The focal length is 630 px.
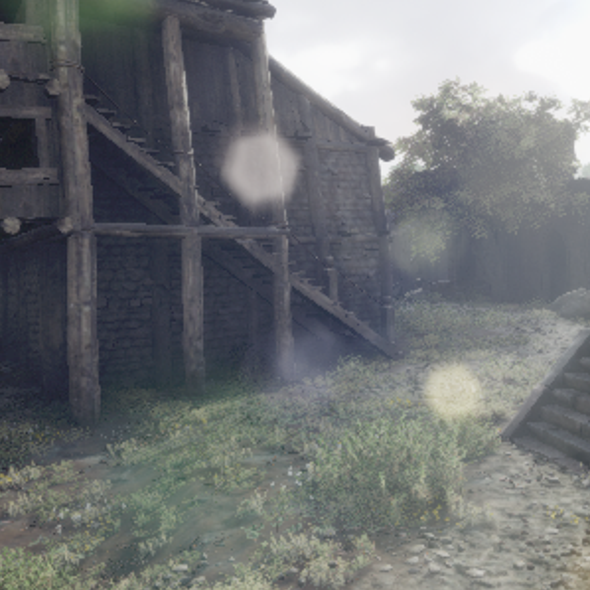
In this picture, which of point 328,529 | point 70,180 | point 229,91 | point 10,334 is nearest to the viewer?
point 328,529

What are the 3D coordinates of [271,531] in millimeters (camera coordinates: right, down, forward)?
(-197, 2299, 6207)

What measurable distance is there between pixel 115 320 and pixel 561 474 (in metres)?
11.4

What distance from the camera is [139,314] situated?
53.4 feet

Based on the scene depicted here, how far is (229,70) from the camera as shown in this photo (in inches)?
696

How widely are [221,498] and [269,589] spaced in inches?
125

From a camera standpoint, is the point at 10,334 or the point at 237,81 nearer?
the point at 237,81

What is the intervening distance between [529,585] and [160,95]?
14.9 metres

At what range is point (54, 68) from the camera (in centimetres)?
1339

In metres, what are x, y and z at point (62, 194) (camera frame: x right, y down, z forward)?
(-4.63, -2.05, 13.53)

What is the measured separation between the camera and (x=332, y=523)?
6.77 meters

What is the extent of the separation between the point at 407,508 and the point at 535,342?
13.7 metres

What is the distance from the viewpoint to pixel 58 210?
44.2 feet

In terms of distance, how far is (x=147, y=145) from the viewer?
16.4 meters

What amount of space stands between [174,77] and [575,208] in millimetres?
24086

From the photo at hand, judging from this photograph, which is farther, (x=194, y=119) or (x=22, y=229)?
(x=194, y=119)

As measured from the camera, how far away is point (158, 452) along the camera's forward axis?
11.0m

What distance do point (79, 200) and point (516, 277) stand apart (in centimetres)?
2914

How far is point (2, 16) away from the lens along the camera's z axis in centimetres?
1691

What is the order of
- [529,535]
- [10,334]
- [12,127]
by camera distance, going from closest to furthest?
[529,535] < [12,127] < [10,334]

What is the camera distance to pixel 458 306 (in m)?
28.9

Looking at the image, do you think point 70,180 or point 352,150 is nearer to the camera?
point 70,180

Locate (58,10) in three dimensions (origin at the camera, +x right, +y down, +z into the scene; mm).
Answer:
(-4658, -5717, 13386)
